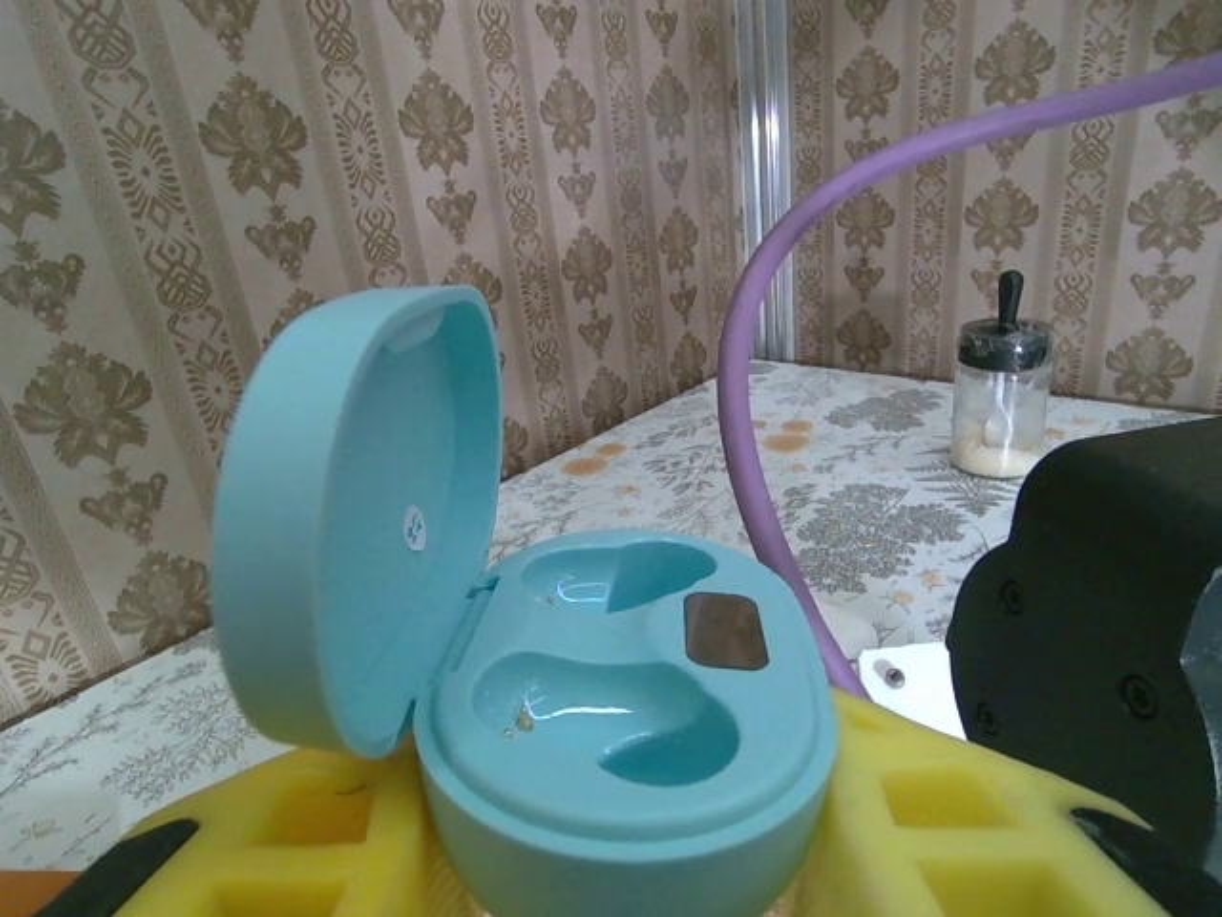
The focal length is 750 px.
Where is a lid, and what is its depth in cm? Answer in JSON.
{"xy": [1007, 342], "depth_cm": 52.2}
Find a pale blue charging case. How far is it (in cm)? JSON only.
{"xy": [592, 629], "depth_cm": 8.1}
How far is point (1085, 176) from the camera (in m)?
0.669
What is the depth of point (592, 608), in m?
0.100
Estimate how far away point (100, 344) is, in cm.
43.1
